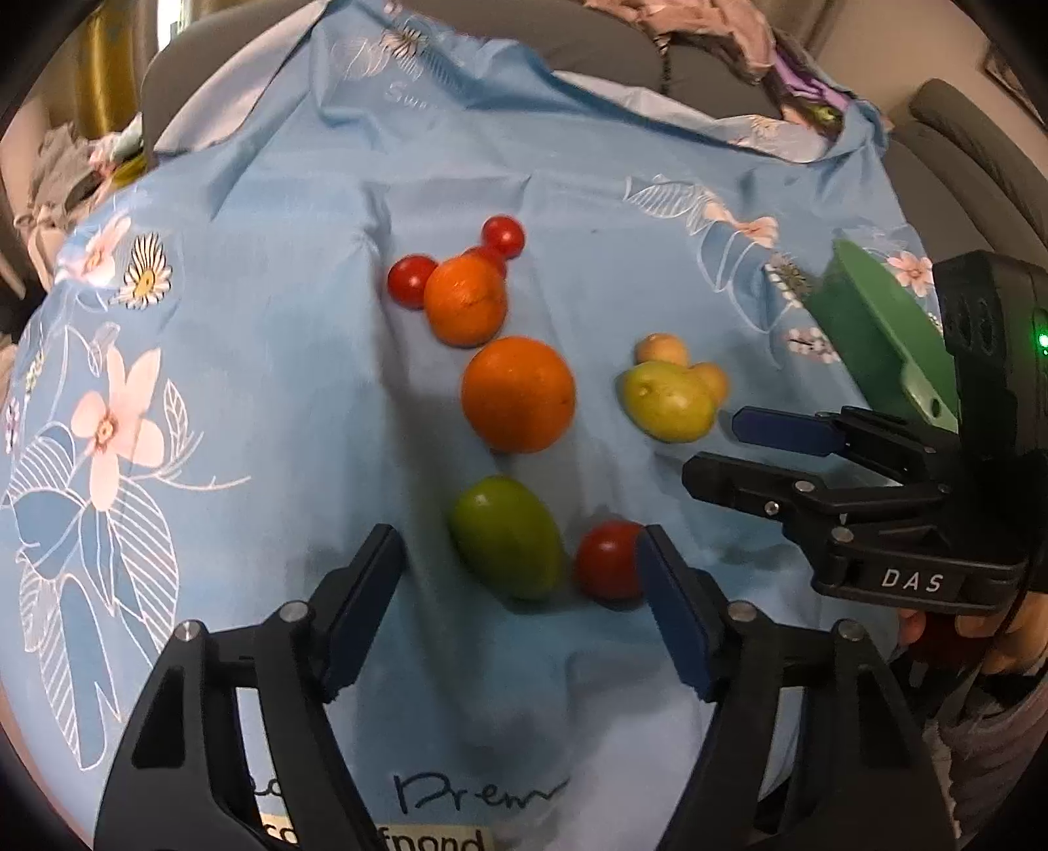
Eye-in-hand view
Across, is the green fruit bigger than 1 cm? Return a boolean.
true

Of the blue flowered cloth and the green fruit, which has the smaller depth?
the green fruit

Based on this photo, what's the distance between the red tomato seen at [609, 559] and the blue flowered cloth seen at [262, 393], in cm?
15.9 cm

